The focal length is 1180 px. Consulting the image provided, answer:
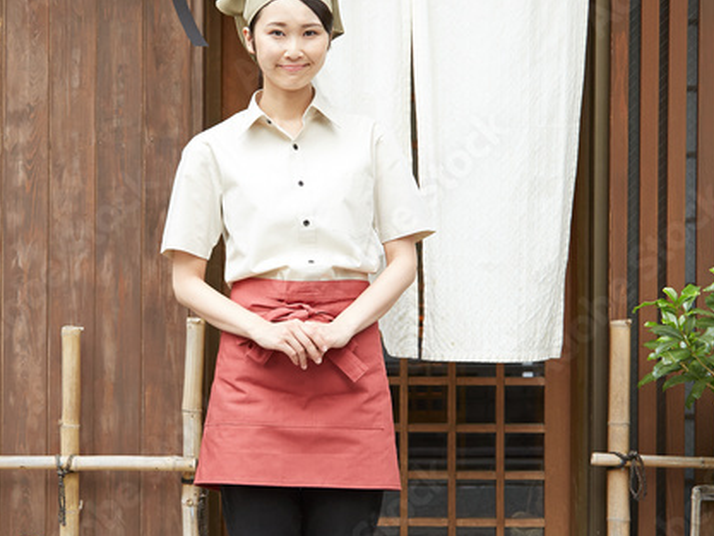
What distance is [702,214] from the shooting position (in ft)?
13.0

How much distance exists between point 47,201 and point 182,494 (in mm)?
1027

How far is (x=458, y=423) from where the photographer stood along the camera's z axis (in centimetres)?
406

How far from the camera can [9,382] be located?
3683 mm

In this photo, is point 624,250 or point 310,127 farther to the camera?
point 624,250

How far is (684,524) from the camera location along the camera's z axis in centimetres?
397

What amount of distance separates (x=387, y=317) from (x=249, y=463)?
80 cm

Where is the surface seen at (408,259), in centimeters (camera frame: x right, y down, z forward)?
(13, -2, 312)

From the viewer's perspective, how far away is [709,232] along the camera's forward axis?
398cm

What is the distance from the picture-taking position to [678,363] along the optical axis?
3624 millimetres

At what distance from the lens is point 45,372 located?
370 centimetres

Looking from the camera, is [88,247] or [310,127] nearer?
[310,127]

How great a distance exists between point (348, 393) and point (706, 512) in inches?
55.8

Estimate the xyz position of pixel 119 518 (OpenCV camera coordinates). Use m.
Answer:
(-0.76, 0.80, 3.72)

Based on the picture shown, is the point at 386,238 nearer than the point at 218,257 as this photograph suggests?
Yes

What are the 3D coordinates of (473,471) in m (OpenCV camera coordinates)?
(0.39, 0.69, 4.07)

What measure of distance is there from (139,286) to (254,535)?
1.03 metres

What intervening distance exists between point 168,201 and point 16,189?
1.61 ft

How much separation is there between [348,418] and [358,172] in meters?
0.63

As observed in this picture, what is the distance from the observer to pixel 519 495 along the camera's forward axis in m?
4.09

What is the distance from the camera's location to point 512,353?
3637 mm
